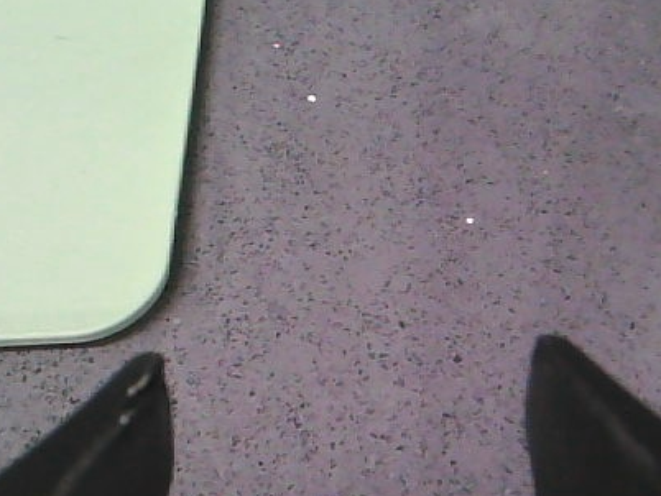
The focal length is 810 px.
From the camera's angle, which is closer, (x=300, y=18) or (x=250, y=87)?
(x=250, y=87)

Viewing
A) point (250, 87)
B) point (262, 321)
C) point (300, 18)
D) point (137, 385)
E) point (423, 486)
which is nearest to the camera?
point (137, 385)

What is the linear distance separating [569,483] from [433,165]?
0.979ft

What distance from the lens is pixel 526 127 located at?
1.315 feet

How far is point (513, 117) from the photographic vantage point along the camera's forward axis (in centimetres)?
40.5

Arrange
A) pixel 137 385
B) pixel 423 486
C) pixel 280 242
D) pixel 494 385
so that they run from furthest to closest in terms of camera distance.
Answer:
pixel 280 242 → pixel 494 385 → pixel 423 486 → pixel 137 385

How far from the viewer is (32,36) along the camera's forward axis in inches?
17.96

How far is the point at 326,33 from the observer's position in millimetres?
451

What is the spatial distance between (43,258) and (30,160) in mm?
63

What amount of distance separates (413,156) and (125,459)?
1.028 ft

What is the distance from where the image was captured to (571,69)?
0.424 metres

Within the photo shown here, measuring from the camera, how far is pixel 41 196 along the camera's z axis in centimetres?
38.5

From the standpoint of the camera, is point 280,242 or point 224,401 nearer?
point 224,401

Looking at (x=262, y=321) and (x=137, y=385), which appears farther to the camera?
(x=262, y=321)

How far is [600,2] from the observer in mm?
456

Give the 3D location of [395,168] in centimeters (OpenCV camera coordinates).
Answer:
(3.1, -3.9, 38.9)

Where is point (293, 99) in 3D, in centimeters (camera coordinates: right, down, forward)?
(-1.9, -7.8, 42.0)

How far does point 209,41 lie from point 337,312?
0.636 feet

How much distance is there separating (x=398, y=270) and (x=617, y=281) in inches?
3.65

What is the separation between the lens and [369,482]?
30.1 cm

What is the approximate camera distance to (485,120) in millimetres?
405

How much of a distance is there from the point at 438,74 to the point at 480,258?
12.1 cm

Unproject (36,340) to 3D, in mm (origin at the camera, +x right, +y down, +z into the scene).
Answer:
(-117, 37, 330)
